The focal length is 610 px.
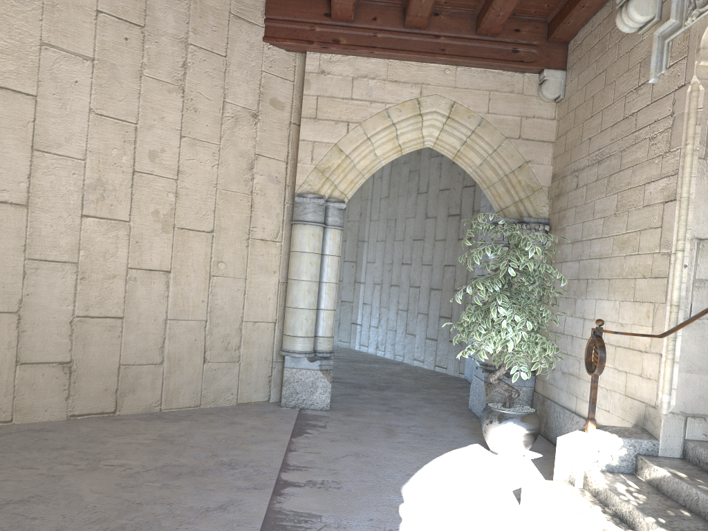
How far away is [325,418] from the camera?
4.76 meters

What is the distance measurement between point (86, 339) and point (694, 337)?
3.68m

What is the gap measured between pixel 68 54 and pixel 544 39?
3574 millimetres

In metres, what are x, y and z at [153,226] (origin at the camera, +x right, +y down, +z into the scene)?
(-1.44, -0.48, 4.38)

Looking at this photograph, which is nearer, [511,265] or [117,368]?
[511,265]

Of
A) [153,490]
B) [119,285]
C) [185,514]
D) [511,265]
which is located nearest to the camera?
[185,514]

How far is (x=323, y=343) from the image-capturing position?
17.0 ft

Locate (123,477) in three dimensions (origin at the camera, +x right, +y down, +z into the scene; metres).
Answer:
(-1.15, 0.91, 3.05)

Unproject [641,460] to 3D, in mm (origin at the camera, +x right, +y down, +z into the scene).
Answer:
(1450, 836, 3083)

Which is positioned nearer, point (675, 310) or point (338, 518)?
point (338, 518)

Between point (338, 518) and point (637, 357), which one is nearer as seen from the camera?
point (338, 518)

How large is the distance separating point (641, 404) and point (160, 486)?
2.57m

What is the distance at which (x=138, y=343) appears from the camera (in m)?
4.37

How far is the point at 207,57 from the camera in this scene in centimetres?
458

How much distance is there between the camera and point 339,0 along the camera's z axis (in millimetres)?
4557

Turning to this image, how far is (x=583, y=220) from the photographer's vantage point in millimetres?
4381

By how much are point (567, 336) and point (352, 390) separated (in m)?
2.35

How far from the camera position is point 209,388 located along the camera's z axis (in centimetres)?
479

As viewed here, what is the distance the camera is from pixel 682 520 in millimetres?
2502

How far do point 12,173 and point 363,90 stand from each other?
2708 mm

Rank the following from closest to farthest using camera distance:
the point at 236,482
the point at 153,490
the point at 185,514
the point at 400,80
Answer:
the point at 185,514, the point at 153,490, the point at 236,482, the point at 400,80

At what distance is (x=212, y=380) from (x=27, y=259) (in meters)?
1.62

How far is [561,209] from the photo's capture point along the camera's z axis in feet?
15.9
